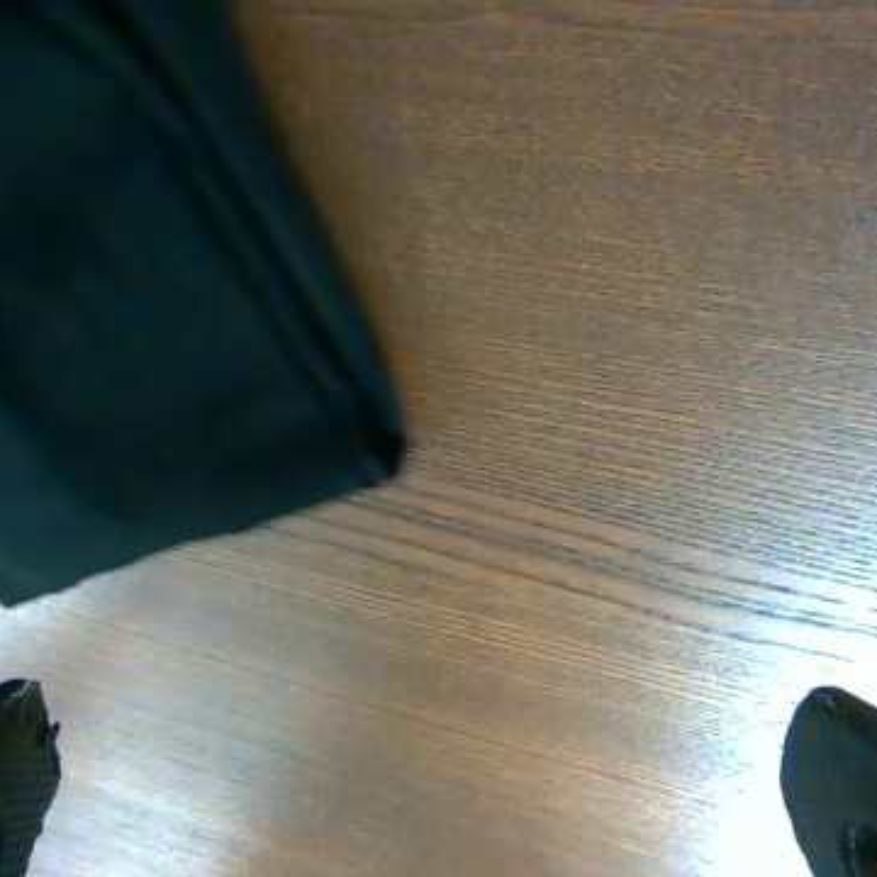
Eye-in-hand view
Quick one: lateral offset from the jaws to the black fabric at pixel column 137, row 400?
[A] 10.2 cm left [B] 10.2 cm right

[A]

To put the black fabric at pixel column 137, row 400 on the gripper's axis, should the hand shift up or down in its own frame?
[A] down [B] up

[A]

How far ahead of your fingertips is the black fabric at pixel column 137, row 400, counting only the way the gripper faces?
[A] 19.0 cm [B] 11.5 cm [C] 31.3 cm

[A]

